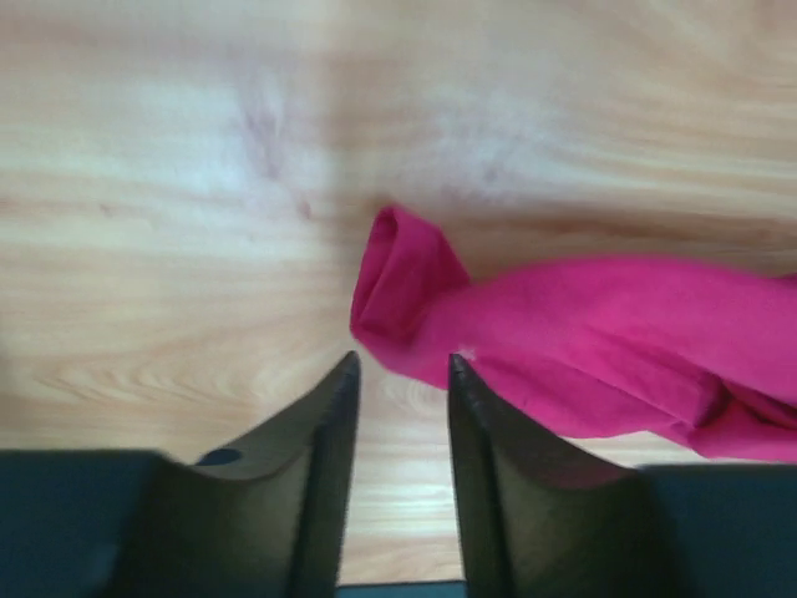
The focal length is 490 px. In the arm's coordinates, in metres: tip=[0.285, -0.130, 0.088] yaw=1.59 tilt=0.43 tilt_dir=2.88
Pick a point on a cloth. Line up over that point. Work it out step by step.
Cloth: pixel (604, 348)
Where the gripper would land: (387, 295)
Offset right in the picture ≈ 0.100 m
Offset up in the picture ≈ -0.032 m
Picture right, in the arm's axes = (cos(yaw), sin(yaw)) = (cos(1.59), sin(1.59)) = (-0.019, 1.000)
Picture up, in the arm's axes = (-sin(yaw), cos(yaw)) = (-1.000, -0.019)
Move = offset right × picture right + offset up × picture up = 0.100 × (-0.019, 1.000) + (-0.032) × (-1.000, -0.019) = (0.030, 0.101) m
New position = tip + move = (0.285, -0.130) + (0.030, 0.101) = (0.315, -0.029) m
Distance to move = √(0.030² + 0.101²) = 0.105 m
Already lined up (within 0.02 m)? 0.105 ≥ 0.02, so no
